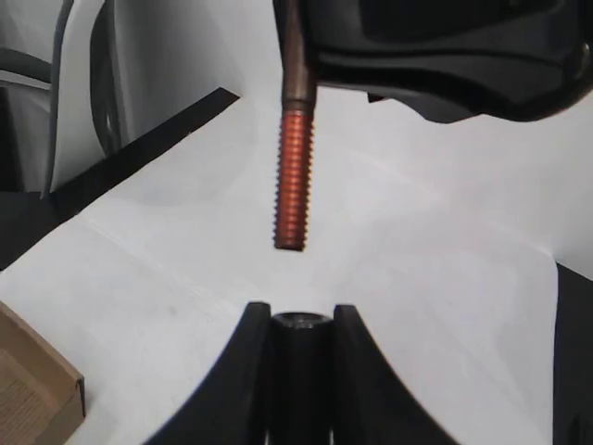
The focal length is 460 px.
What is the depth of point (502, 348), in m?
0.434
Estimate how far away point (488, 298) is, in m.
0.484
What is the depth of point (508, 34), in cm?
8.7
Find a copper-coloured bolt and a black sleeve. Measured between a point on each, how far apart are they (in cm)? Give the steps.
Copper-coloured bolt: at (294, 176), depth ≈ 8.7 cm
Black sleeve: at (302, 385), depth ≈ 10.4 cm
Offset in the image plane ≈ 4.6 cm
Depth offset = 10.4 - 8.7 = 1.7 cm
Distance = sqrt(offset in the image plane^2 + depth offset^2) = sqrt(4.6^2 + 1.7^2) = 4.9 cm
